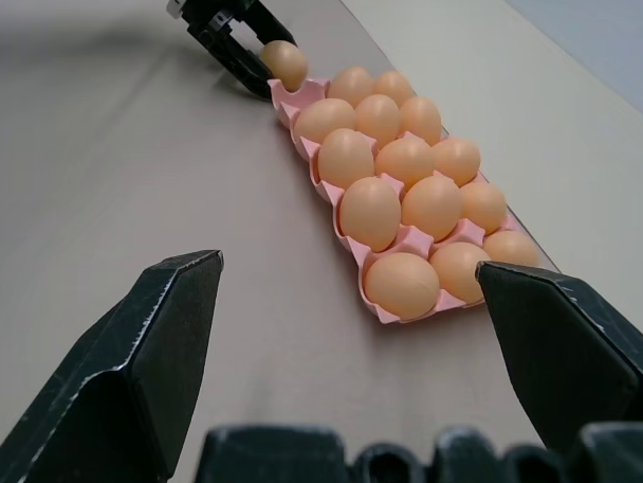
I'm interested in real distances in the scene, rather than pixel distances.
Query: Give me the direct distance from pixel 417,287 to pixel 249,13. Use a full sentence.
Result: The actual distance between pixel 417,287 and pixel 249,13 is close to 12.2 inches.
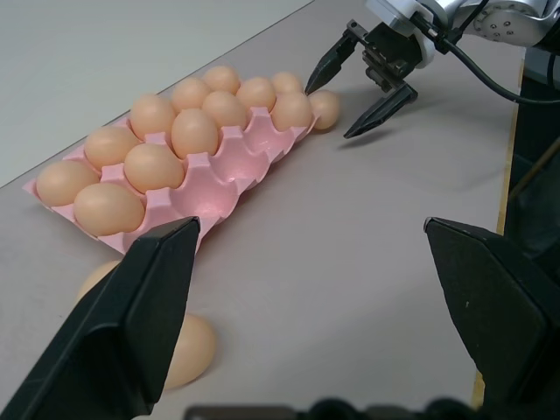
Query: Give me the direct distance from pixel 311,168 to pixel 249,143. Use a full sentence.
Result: The actual distance between pixel 311,168 and pixel 249,143 is close to 2.4 inches.
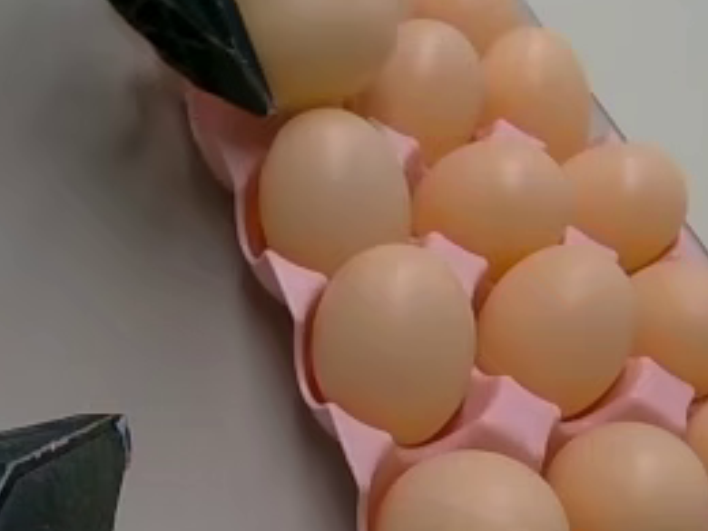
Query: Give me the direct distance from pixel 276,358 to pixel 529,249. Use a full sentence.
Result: The actual distance between pixel 276,358 and pixel 529,249 is close to 2.9 inches.
